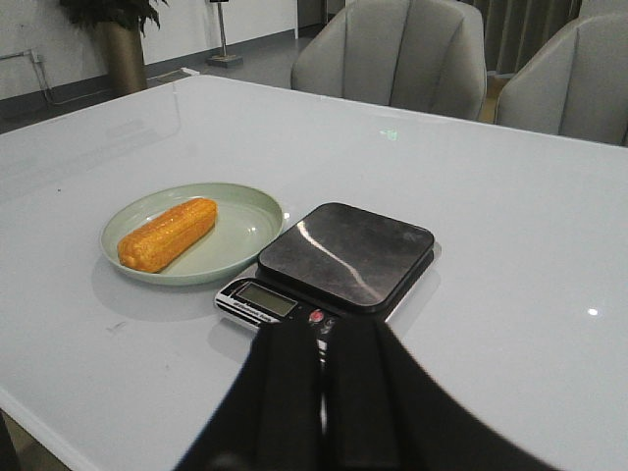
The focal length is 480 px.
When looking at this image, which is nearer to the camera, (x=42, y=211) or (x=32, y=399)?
(x=32, y=399)

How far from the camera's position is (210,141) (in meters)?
0.82

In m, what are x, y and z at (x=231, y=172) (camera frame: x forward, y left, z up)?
(0.717, 0.119, 0.077)

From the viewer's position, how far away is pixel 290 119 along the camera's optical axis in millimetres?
913

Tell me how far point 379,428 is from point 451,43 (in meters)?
1.17

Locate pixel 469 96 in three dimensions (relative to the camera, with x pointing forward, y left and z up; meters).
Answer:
(1.049, -0.342, 0.275)

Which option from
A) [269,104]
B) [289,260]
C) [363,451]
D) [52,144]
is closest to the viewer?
[363,451]

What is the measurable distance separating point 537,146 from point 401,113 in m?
0.26

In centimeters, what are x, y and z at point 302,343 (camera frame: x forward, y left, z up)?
(10.1, 0.2, -2.5)

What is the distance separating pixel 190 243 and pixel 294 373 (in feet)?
1.49

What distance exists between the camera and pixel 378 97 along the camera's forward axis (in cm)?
126.3

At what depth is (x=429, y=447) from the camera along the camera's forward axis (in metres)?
0.07

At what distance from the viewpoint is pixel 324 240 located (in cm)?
48.2

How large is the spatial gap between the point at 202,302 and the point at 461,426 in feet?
1.35

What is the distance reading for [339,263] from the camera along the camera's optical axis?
0.45 m

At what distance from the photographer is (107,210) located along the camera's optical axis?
0.62 metres

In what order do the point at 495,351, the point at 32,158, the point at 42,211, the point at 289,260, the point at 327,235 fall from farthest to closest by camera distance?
the point at 32,158 > the point at 42,211 > the point at 327,235 > the point at 289,260 > the point at 495,351

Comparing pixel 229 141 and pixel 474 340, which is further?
pixel 229 141

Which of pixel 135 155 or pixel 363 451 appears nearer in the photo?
pixel 363 451

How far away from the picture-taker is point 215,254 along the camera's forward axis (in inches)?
20.45

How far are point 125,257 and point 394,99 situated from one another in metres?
0.94

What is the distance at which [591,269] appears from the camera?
0.50 m

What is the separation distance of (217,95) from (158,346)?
0.75 m
